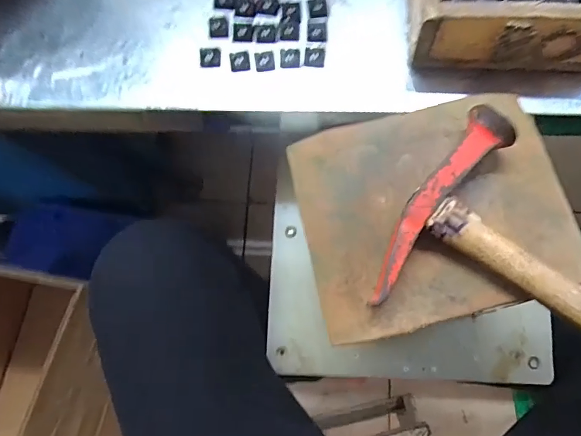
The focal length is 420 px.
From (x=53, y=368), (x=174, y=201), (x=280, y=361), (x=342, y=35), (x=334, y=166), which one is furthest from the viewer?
(x=174, y=201)

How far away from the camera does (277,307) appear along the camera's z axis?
441 mm

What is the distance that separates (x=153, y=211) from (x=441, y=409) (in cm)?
90.4

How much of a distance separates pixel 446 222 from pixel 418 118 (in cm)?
9.5

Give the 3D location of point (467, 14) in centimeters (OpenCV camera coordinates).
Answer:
(12.8, -14.7, 29.5)

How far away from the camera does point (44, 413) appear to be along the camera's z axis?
0.503m

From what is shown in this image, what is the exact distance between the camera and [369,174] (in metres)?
0.298

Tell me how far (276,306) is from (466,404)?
2.765 feet

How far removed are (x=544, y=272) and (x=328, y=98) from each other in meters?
0.224

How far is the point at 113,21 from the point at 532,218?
389 mm

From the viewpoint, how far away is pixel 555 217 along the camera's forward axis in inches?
11.00

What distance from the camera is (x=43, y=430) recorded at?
1.657 ft

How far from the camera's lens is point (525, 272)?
25.2 cm

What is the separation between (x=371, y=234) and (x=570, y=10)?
8.43 inches

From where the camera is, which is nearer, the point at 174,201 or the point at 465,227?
the point at 465,227

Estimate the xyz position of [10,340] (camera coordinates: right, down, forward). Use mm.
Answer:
(-532, 234, 848)

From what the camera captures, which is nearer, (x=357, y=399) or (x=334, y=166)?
(x=334, y=166)

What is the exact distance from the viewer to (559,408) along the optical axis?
383 millimetres

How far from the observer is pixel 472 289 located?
27.3 cm

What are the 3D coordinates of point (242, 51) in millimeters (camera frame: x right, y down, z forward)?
(-41, -144, 368)

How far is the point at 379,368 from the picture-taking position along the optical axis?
41.8cm

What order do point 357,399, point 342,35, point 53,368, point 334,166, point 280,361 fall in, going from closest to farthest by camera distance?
1. point 334,166
2. point 342,35
3. point 280,361
4. point 53,368
5. point 357,399

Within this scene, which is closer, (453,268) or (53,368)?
(453,268)
